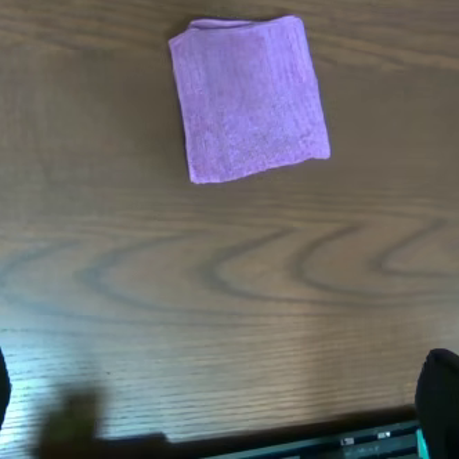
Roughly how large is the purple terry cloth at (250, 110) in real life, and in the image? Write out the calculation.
Actual size ≈ 15.5 cm
Endpoints: (236, 22), (261, 170)
Apparent size = √((261 - 236)² + (170 - 22)²) = 150 px
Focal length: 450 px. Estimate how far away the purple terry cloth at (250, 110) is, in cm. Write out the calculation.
Depth = focal length · actual size / apparent size = 450 · 15.5 / 150 = 46.5 cm
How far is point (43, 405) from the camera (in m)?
0.401
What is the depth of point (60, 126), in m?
0.426
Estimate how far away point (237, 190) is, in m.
0.462
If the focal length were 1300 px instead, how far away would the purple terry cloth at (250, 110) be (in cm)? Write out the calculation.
Depth = focal length · actual size / apparent size = 1300 · 15.5 / 150 = 134.3 cm
